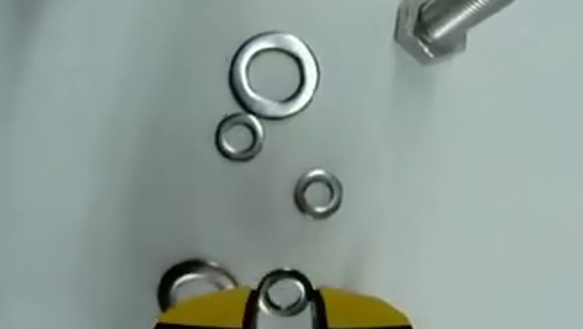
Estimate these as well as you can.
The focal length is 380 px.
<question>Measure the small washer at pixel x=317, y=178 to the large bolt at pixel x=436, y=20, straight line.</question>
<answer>Approx. 7.8 cm.</answer>
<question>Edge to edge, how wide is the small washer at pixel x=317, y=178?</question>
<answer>Approx. 1.9 cm.</answer>
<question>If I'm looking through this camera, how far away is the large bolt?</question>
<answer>Approx. 12.9 cm.</answer>
